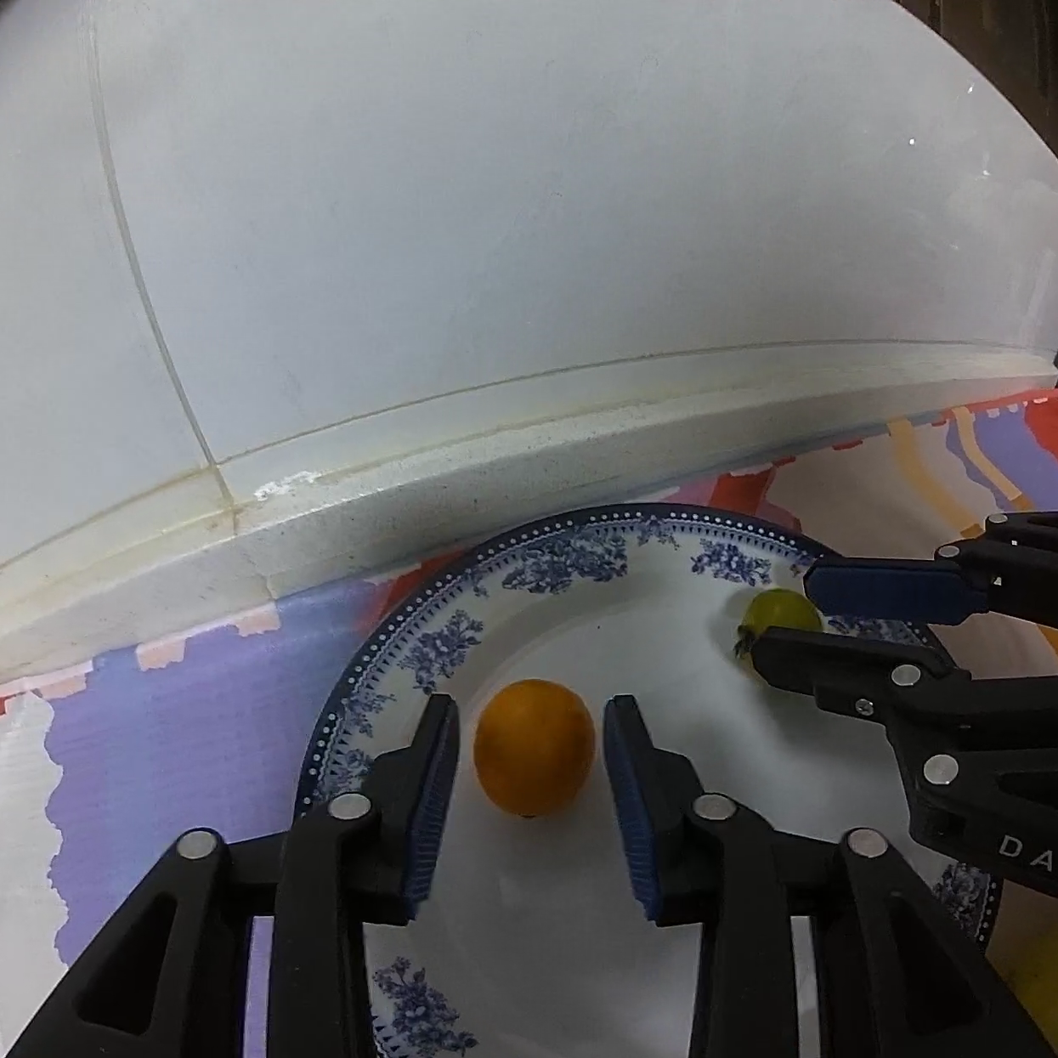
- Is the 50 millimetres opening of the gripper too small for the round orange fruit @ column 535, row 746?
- No.
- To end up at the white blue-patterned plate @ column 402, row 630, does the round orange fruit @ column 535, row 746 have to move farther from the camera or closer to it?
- Farther.
